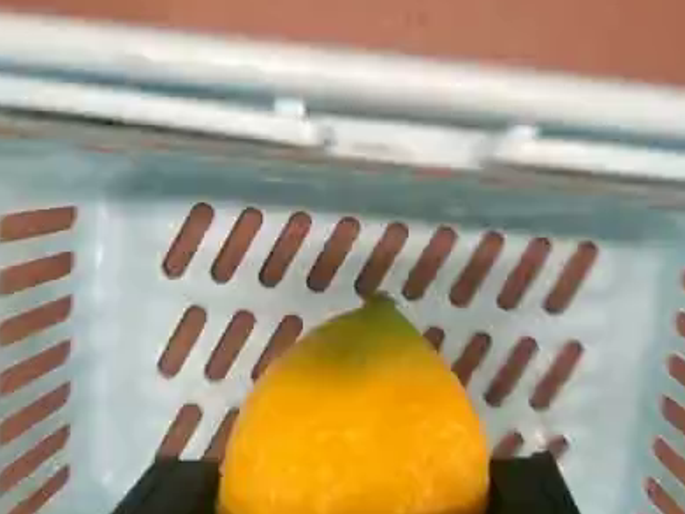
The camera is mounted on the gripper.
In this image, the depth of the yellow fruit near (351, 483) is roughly 11.5cm.
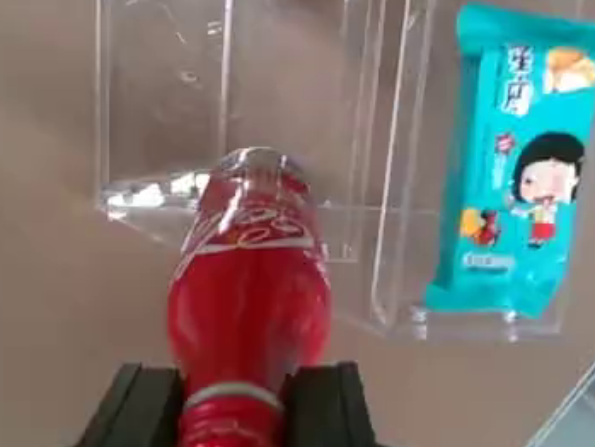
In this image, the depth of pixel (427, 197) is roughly 44.8cm.
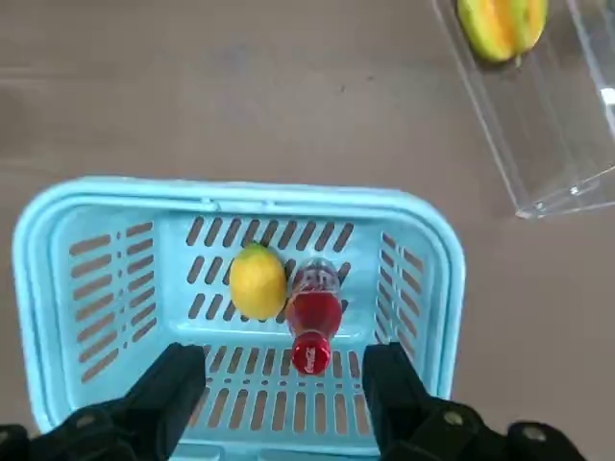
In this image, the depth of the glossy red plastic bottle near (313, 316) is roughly 29.9cm.
